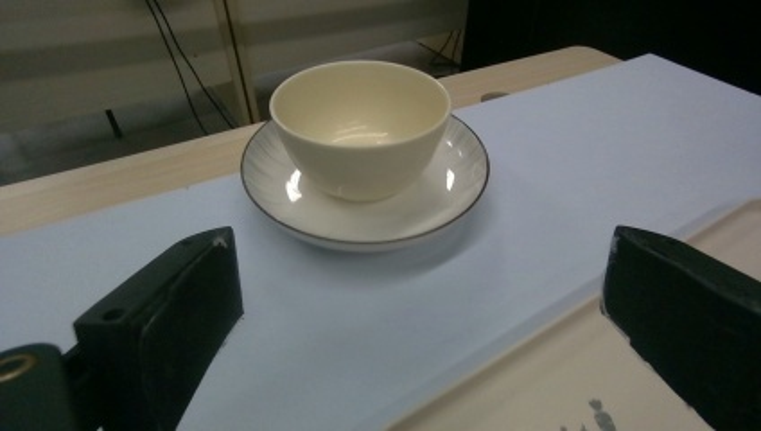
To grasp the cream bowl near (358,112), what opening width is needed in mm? Roughly 102mm
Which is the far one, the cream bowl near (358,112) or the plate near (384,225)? The cream bowl
